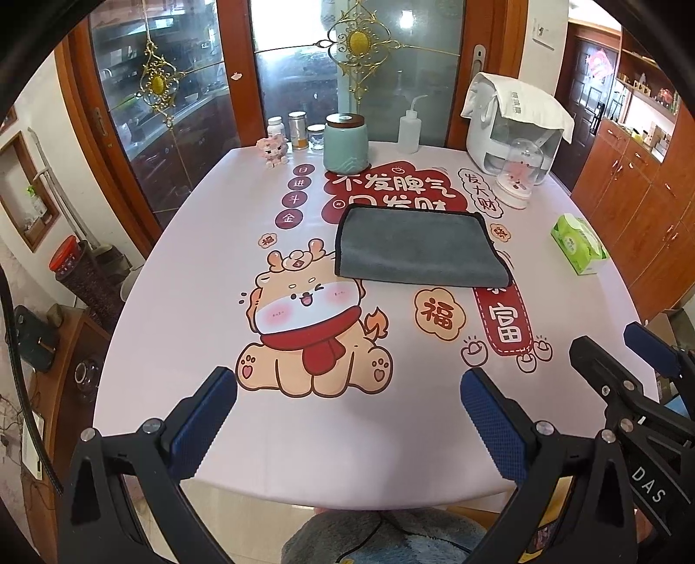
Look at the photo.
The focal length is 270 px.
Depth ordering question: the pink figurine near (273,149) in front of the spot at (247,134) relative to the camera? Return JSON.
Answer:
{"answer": true}
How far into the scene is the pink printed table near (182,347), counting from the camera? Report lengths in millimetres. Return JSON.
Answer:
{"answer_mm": 347}
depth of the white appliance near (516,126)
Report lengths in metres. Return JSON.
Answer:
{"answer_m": 0.492}
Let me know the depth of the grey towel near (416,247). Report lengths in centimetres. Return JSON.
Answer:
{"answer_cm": 43.9}
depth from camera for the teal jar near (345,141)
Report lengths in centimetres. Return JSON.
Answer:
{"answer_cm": 52.4}
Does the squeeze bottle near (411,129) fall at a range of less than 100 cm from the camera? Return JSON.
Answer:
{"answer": true}
